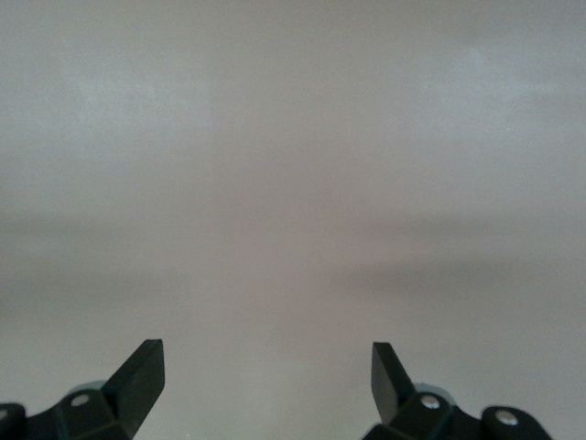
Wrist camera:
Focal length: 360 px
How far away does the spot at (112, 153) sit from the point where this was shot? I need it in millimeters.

504

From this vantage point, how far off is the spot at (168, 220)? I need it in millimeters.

524

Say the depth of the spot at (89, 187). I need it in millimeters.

512

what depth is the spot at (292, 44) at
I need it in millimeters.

482

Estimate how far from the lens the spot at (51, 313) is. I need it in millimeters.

547

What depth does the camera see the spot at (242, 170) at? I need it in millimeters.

513

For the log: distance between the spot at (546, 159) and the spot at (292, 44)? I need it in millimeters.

406

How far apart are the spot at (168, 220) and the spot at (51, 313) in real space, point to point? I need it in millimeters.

241

